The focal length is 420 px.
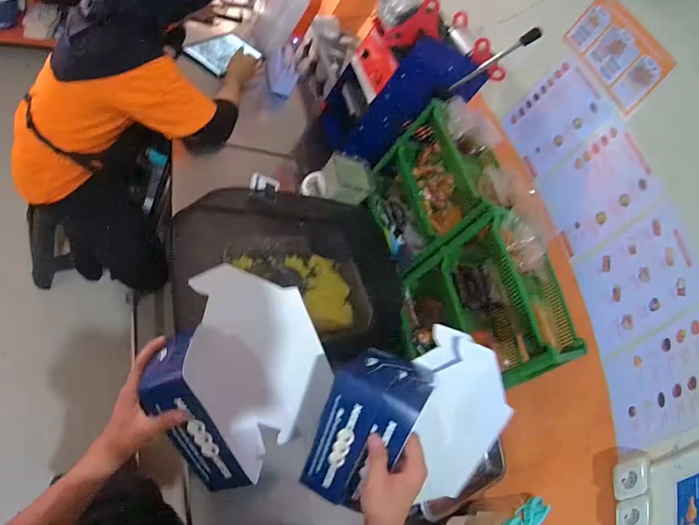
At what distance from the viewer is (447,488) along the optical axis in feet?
1.706

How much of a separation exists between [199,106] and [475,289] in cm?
69.8

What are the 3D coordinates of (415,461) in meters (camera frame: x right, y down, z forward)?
(0.082, 0.206, 0.403)

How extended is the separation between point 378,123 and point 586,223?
56.1cm

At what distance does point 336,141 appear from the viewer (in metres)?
1.068

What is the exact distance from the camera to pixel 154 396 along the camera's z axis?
0.371 metres

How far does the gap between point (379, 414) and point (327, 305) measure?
0.371 metres

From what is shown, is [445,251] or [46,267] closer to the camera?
[445,251]

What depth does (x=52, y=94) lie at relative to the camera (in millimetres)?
685

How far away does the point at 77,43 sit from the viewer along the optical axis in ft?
2.119

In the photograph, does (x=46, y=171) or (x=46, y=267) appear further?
(x=46, y=267)

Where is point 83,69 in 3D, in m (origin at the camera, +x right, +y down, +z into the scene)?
(-0.528, -0.416, 0.667)

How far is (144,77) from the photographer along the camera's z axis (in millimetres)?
712

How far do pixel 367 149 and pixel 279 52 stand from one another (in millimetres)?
459

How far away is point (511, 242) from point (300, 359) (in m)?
0.449

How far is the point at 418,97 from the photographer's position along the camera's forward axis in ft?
3.101

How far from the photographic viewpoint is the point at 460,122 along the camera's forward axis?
0.873 metres

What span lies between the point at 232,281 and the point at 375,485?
0.280 metres

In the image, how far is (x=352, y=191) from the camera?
3.100 feet

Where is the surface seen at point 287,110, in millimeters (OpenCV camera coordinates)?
(-172, -459, 1189)
